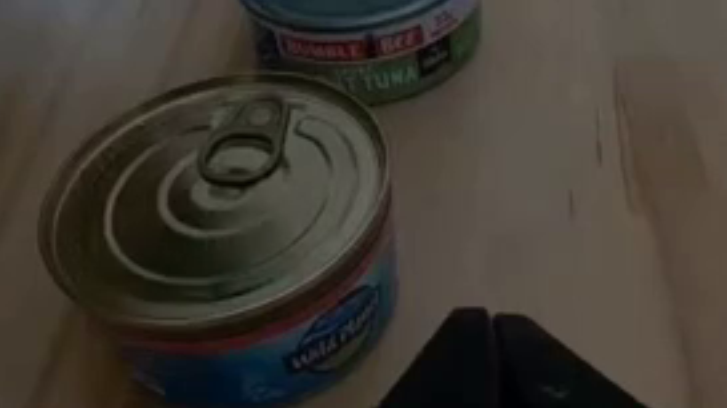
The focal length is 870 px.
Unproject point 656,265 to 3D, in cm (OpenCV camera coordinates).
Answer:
(8.0, 1.7, 22.9)

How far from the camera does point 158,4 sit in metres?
0.363

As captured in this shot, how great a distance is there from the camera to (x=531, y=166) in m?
0.263

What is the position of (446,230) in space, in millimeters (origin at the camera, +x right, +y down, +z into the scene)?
(24, 8, 250)

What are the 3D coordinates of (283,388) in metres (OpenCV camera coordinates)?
(-0.019, 0.044, 0.210)

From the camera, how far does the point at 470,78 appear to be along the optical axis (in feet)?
0.975

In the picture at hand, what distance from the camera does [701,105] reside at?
0.270 meters

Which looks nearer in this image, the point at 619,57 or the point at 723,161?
the point at 723,161

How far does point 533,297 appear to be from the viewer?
0.228m

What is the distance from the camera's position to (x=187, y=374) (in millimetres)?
204

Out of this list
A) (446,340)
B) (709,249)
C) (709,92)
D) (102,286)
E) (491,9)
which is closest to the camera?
(446,340)

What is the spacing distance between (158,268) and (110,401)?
0.157 feet

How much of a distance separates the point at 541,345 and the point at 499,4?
0.251m

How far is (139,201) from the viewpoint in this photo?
21.8cm

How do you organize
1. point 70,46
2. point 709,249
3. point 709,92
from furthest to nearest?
point 70,46 > point 709,92 > point 709,249

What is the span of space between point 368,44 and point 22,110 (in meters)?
0.136

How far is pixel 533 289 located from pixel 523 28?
0.121 meters

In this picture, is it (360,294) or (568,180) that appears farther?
(568,180)

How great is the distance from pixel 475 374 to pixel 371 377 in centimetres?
13.7

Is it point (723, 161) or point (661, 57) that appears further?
point (661, 57)

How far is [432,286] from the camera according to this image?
23.6 cm

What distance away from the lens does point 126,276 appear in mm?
202

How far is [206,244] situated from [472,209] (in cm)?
8.5
